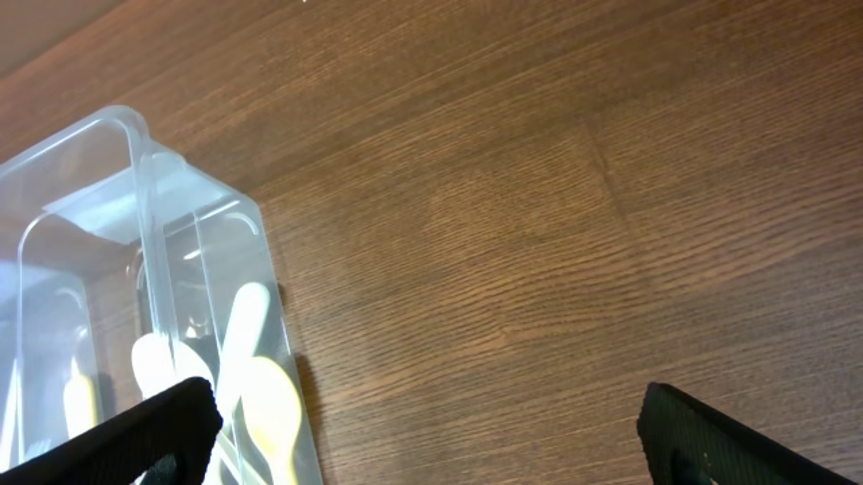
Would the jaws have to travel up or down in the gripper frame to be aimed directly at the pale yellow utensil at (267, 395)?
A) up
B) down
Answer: B
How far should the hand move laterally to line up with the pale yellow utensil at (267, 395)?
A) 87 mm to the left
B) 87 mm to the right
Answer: A
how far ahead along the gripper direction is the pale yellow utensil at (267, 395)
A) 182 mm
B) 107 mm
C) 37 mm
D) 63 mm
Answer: B
